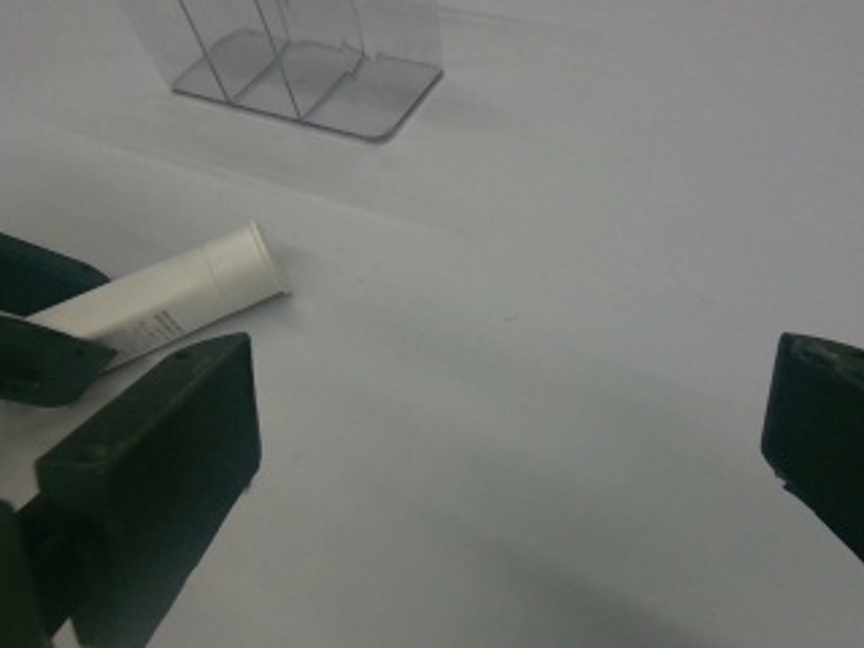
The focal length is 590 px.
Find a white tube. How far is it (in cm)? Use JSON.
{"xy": [155, 303], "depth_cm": 17.8}
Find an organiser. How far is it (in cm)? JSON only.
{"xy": [328, 63], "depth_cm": 22.1}
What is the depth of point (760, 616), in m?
0.133
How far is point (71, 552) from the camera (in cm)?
5.8
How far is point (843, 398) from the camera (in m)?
0.076
